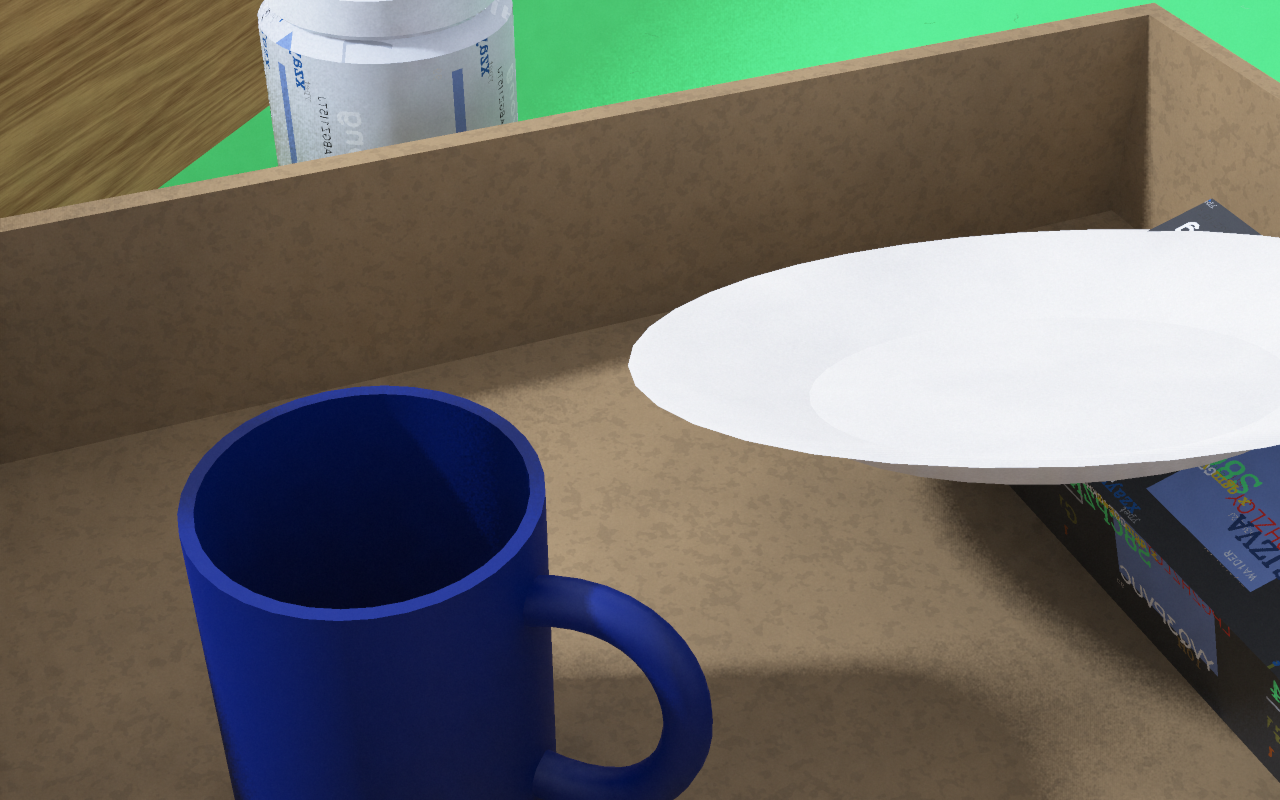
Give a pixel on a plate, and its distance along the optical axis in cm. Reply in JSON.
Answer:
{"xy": [991, 355], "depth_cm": 42.5}

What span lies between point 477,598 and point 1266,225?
314mm

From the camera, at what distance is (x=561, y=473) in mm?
479

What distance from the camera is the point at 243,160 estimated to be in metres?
0.63

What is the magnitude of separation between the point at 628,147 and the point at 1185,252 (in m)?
0.16

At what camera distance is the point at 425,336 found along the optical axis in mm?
513

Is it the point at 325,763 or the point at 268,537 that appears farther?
the point at 268,537

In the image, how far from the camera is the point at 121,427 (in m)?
0.49

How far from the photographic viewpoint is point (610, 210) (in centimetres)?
51.3

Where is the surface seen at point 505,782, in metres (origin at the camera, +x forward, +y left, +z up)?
(0.349, 0.027, -0.077)

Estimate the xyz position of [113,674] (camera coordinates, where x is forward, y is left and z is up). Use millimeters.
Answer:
(417, 127, -66)

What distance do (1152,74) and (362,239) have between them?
0.26m

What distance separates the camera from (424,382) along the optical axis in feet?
1.68

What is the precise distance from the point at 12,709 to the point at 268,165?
0.881 feet

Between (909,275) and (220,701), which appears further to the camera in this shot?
(909,275)

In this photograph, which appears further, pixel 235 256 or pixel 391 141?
pixel 391 141

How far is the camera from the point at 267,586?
37.2 centimetres

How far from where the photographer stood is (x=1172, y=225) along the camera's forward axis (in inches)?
18.61
